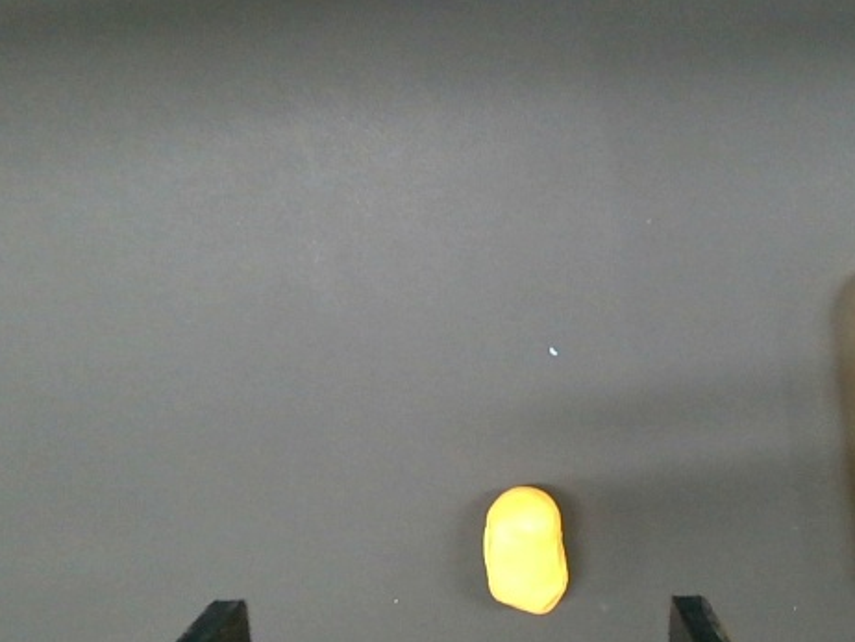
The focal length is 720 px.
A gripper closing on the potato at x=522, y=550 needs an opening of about 5.8 centimetres.
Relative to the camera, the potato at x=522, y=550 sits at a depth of 48.9 centimetres.
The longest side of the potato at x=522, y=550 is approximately 8.8 centimetres.
